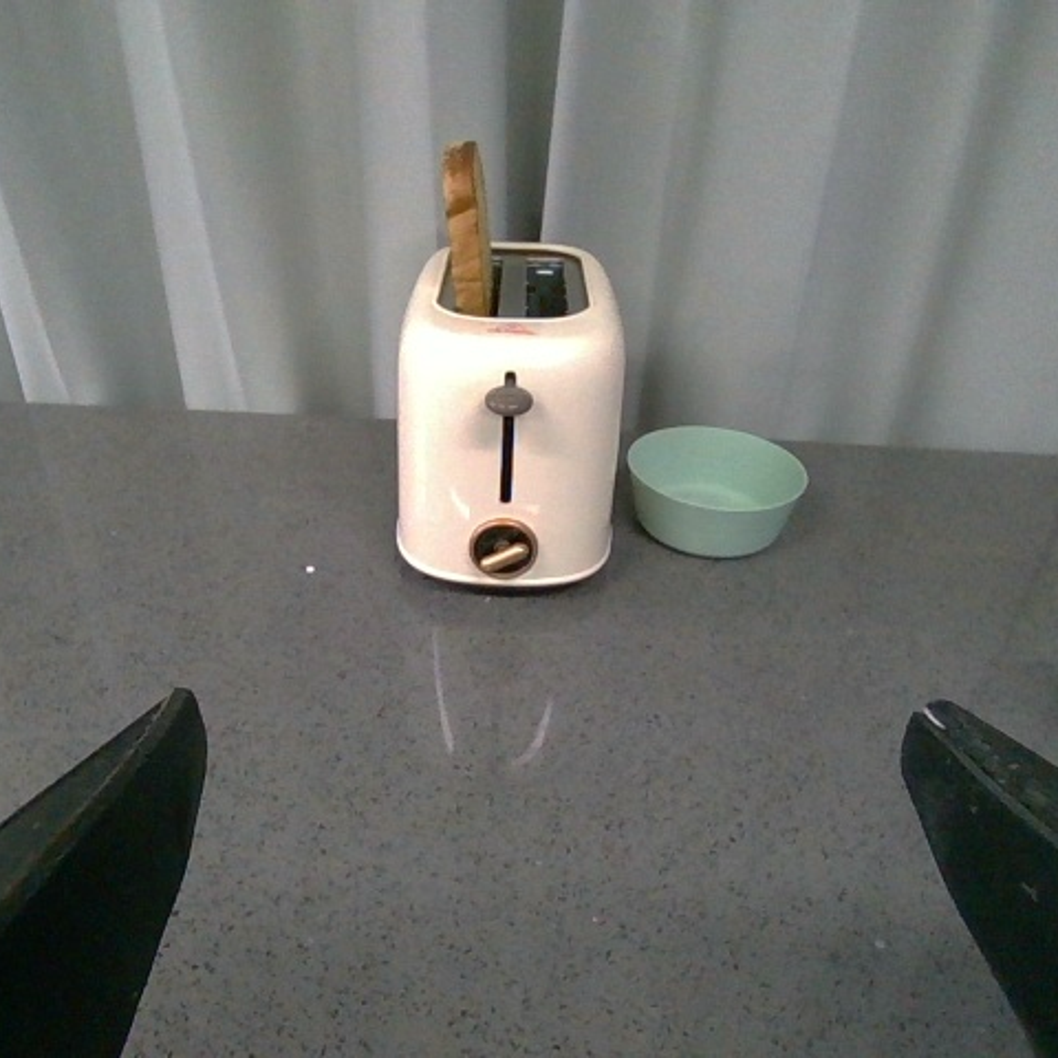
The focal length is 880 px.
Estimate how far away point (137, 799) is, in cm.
8.3
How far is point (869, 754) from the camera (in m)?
0.433
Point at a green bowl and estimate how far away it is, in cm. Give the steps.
Position in the image: (702, 512)
Edges: (633, 491), (803, 491)
Span in pixels = 803 - 633 = 170 px
Physical span: about 11.2 cm
Depth = focal length * physical span / span in pixels = 880 * 11.2 / 170 = 58.0 cm
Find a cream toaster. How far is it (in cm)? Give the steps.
Position in the image: (505, 395)
Edges: (397, 411), (620, 418)
Span in pixels = sqrt((620 - 397)^2 + (418 - 411)^2) = 223 px
Physical span: about 12.4 cm
Depth = focal length * physical span / span in pixels = 880 * 12.4 / 223 = 48.9 cm
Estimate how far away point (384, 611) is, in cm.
53.0
